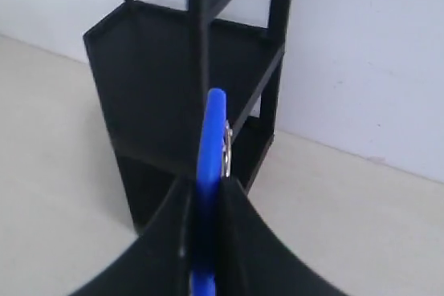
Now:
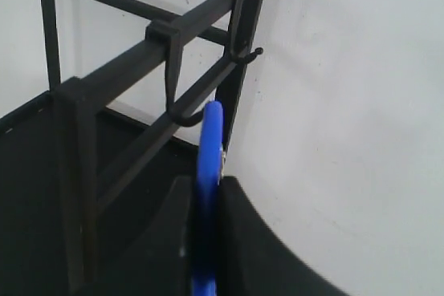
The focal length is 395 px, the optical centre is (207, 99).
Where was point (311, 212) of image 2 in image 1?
[370, 70]
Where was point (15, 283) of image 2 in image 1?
[141, 129]
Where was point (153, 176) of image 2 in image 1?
[229, 53]
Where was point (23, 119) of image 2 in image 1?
[112, 26]
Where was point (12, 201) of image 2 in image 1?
[122, 81]
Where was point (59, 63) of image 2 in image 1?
out of view
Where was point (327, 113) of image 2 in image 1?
out of view
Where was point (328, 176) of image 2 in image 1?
[384, 30]
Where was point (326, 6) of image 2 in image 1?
out of view
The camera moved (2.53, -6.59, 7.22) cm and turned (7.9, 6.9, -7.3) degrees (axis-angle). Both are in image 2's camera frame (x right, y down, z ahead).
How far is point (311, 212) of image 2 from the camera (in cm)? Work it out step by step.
In image 1: (370, 70)
Lens distortion: small
Without the rotation = (370, 70) rotated by (-7.9, -6.9, 7.3) degrees = (316, 142)
Parallax in y = 142 - 212 = -70 px
Pixels from centre = 142 - 99 = 43 px
Depth = (focal length · move down - pixels from centre · move ahead) / parallax = (395 · (-6.59) - 43 · 7.22) / (-70) = (-2603.05 - 310.46) / (-70) = -2913.51 / (-70) = 41.6 cm
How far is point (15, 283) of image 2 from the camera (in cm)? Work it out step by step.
In image 1: (141, 129)
Lens distortion: small
Without the rotation = (141, 129) rotated by (-7.9, -6.9, 7.3) degrees = (82, 174)
Parallax in y = 174 - 283 = -109 px
Pixels from centre = 174 - 99 = 75 px
Depth = (focal length · move down - pixels from centre · move ahead) / parallax = (395 · (-6.59) - 75 · 7.22) / (-109) = (-2603.05 - 541.5) / (-109) = -3144.55 / (-109) = 28.8 cm
